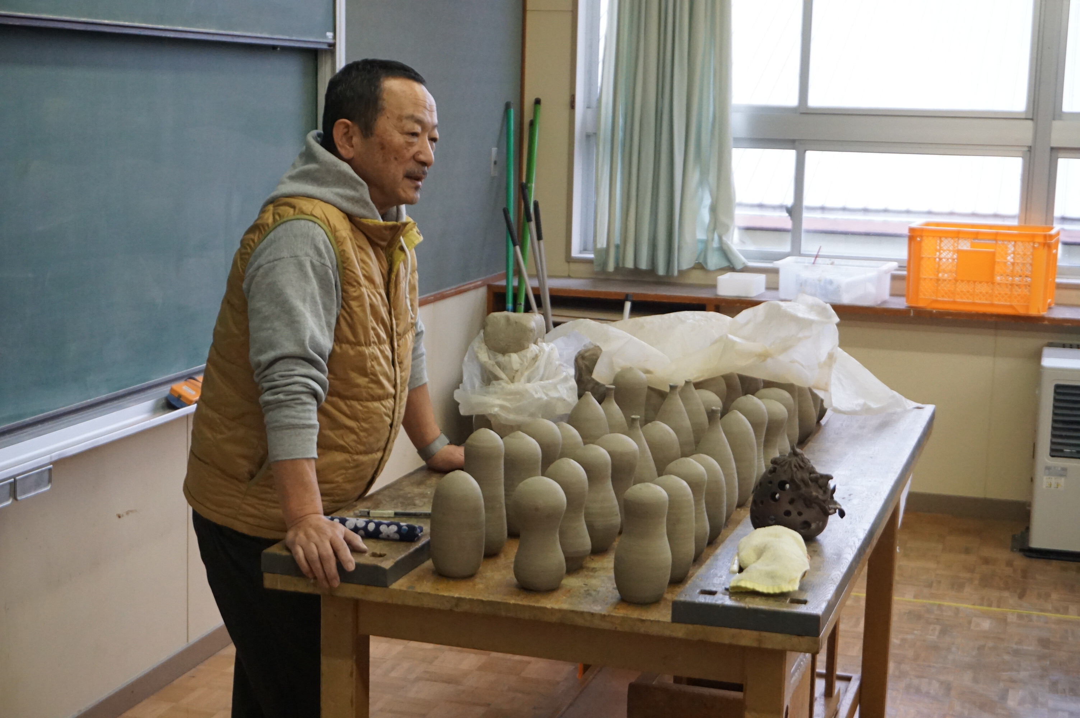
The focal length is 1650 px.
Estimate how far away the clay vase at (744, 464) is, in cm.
317.8
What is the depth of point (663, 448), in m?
3.200
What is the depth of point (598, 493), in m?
2.788
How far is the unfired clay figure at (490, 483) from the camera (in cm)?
279.3
